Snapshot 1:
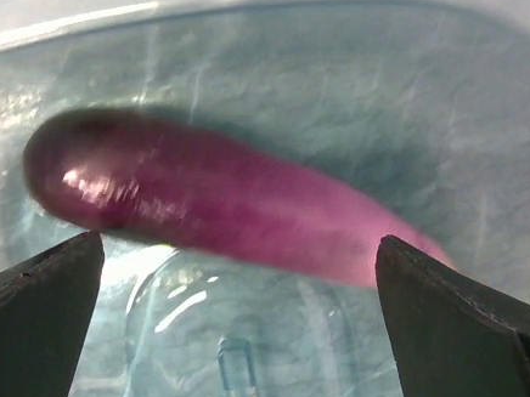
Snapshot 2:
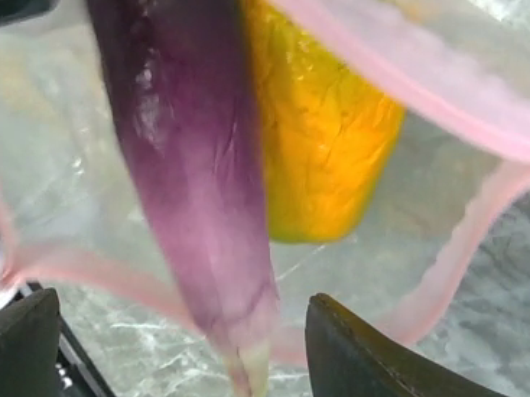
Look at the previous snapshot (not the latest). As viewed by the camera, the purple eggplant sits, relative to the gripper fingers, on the left.
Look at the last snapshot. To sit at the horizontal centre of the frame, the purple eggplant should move right.
